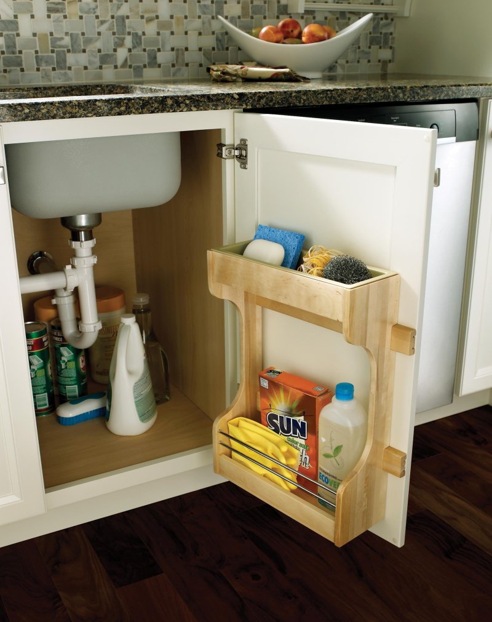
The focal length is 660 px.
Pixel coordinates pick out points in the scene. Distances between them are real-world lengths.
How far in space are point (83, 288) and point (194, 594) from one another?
72 centimetres

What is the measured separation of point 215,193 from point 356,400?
584 millimetres

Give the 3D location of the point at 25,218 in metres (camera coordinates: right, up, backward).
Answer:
(-0.61, 0.26, -1.80)

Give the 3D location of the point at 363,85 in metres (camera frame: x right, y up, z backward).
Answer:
(0.27, 0.52, -1.50)

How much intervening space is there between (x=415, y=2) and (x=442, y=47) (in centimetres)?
21

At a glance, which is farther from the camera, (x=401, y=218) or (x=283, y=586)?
(x=283, y=586)

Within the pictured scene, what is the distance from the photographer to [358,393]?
1200 millimetres

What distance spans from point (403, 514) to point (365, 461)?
13cm

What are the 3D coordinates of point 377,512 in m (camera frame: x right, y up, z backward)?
(0.24, -0.36, -1.19)

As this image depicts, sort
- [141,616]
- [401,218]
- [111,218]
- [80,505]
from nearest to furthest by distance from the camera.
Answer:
[401,218] → [141,616] → [80,505] → [111,218]

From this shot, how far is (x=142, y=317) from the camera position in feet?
5.90

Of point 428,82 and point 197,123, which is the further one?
point 428,82

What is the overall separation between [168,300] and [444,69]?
1.13 meters

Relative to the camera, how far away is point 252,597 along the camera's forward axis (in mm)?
1279

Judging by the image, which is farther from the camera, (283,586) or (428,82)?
(428,82)

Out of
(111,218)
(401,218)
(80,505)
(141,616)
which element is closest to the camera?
(401,218)

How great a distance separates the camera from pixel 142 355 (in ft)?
5.33

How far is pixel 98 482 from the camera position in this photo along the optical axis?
4.66 ft

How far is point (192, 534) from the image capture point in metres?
1.47

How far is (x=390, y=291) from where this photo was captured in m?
1.07

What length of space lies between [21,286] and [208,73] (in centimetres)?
85

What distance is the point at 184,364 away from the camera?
1828mm

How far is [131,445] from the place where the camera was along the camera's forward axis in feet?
5.19
